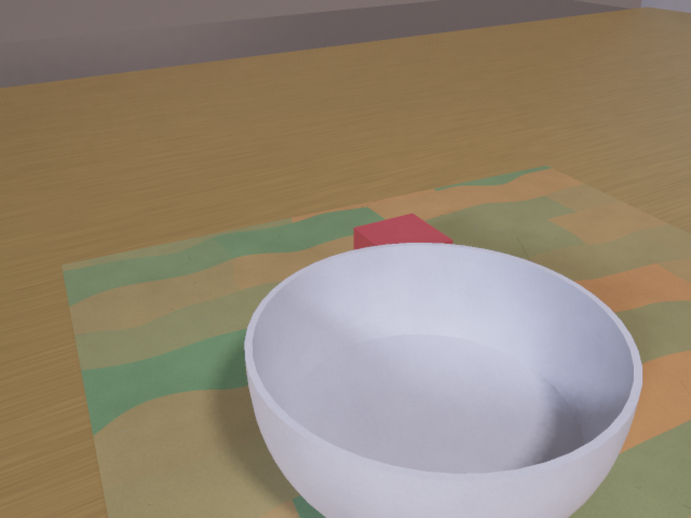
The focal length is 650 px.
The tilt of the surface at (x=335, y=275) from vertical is 2°.
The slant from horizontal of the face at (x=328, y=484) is 86°.
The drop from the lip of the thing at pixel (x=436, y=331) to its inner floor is 1.4 inches.
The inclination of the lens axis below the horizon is 29°.
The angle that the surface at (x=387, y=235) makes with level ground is 0°.
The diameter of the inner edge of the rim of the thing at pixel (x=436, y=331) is 4.3 inches.
